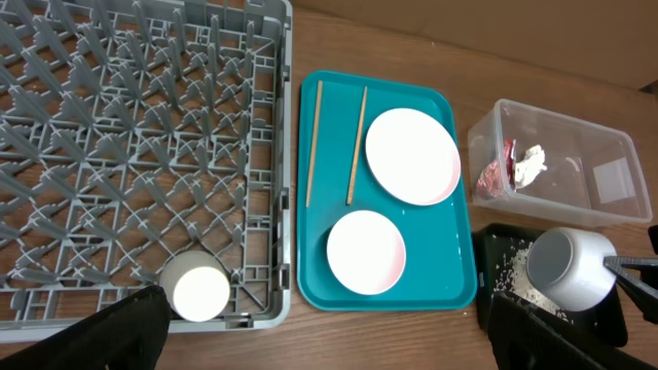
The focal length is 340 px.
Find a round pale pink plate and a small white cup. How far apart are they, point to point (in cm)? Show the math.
Round pale pink plate: pixel (366, 251), depth ≈ 50.7 cm
Small white cup: pixel (570, 275), depth ≈ 42.8 cm
Gap across the image ≈ 25.6 cm
Depth gap = 50.7 - 42.8 = 7.9 cm
Straight-line distance = √(gap across the image² + depth gap²) = √(25.6² + 7.9²) = 26.8 cm
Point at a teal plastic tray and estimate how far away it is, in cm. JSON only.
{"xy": [435, 287], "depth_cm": 54.2}
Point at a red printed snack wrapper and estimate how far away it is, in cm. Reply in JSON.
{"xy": [489, 181], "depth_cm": 57.8}
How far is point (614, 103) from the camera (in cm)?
84.9
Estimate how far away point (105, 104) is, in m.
0.481
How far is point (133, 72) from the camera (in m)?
0.508
